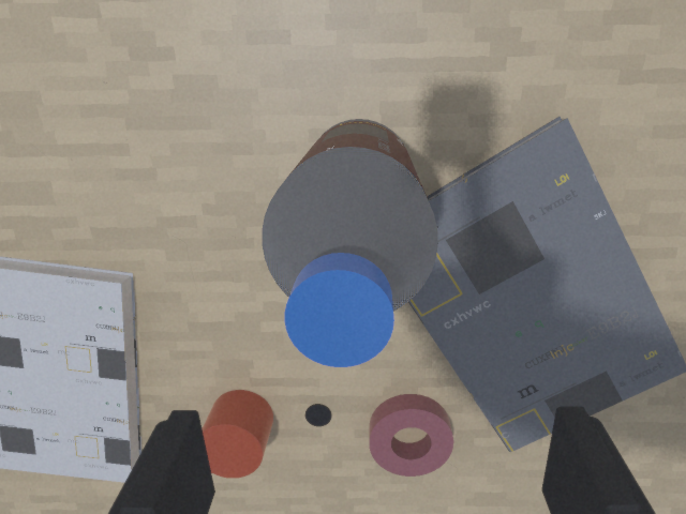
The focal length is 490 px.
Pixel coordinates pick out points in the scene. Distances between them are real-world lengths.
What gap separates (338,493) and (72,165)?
338 mm

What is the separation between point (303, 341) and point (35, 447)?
0.38 m

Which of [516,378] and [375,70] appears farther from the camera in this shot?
[516,378]

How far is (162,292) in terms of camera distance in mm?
369

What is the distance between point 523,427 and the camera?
14.89 inches

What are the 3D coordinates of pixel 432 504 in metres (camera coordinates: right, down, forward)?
(0.080, 0.220, 0.430)

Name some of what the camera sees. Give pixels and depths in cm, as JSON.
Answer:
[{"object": "book", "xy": [540, 290], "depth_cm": 33.6}, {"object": "cylinder", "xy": [237, 433], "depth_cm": 35.9}, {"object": "coin", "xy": [318, 414], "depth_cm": 39.9}, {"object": "bottle", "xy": [351, 220], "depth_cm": 15.7}]

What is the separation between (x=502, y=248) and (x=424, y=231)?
16.8 cm

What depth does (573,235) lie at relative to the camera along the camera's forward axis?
1.051 feet

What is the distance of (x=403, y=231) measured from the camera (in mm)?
166

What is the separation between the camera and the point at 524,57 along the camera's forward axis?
296 mm

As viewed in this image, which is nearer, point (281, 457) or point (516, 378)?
point (516, 378)

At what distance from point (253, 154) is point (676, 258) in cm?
30.4

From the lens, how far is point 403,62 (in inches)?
11.88

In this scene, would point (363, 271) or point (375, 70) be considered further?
point (375, 70)

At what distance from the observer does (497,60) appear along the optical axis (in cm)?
29.8

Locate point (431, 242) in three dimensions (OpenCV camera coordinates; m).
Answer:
(0.034, -0.005, 0.184)

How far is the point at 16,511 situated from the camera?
0.46 meters
